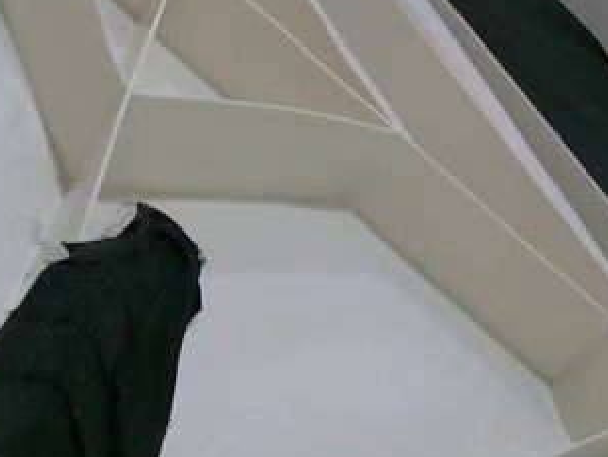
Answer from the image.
Q: I'd like the distance from the camera to pixel [144, 453].
A: 87 mm
Q: I want to know how far pixel [118, 112] is from pixel [33, 110].
A: 23 mm
Q: Could you figure out which of pixel [164, 267] and pixel [43, 59] is farther away?
A: pixel [43, 59]
Q: Give the 3D distance separating pixel [43, 59] and pixel [534, 350].
A: 165 mm
Q: How far away from the viewer does pixel [33, 110] sit?
A: 203 mm
Q: Is it more than 100 mm from the camera to pixel [118, 112]?
A: yes
